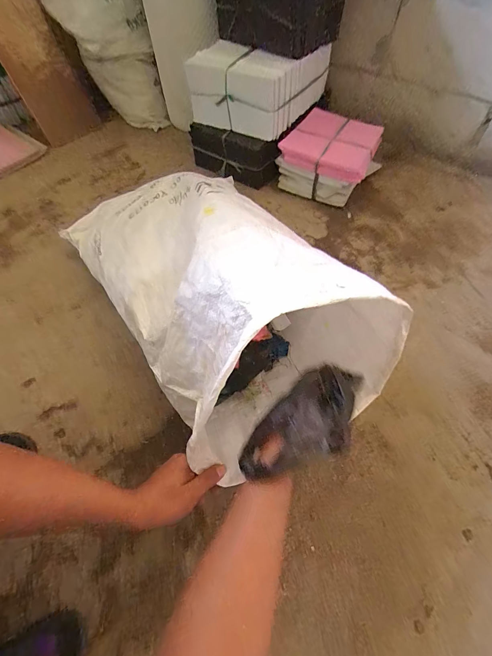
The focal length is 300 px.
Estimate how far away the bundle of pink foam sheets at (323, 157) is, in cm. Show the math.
Endpoints: (279, 141), (378, 170)
True size ≈ 33.2 cm
Apparent size = sqrt((378 - 279)^2 + (170 - 141)^2) = 103 px
Depth = focal length * true size / apparent size = 300 * 33.2 / 103 = 96.7 cm
